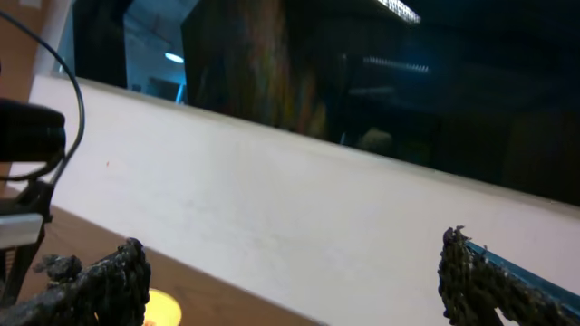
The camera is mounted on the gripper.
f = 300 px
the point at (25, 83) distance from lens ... 865 mm
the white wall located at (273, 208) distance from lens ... 666 mm
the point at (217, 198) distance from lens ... 710 mm
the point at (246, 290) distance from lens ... 676 mm
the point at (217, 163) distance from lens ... 714 mm
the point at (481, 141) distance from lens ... 584 mm
